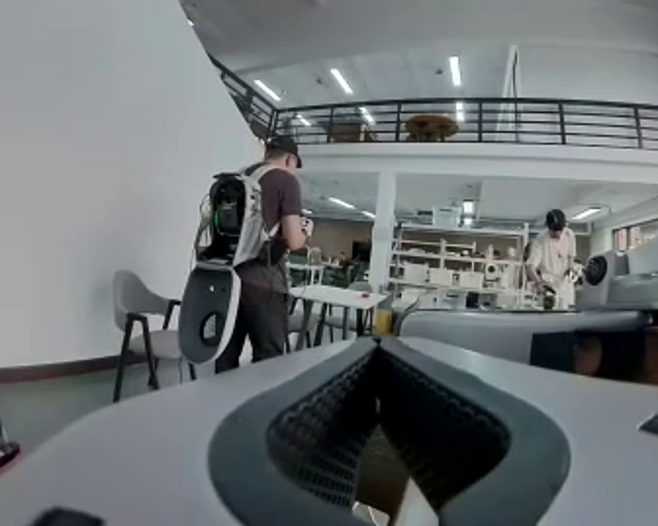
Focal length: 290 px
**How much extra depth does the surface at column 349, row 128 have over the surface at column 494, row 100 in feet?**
3.9

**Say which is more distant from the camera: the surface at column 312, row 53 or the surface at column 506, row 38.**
surface at column 312, row 53

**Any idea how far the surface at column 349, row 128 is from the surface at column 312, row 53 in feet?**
6.3

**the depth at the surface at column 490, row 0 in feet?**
10.8

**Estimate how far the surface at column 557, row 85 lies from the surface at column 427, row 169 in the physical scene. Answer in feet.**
9.8

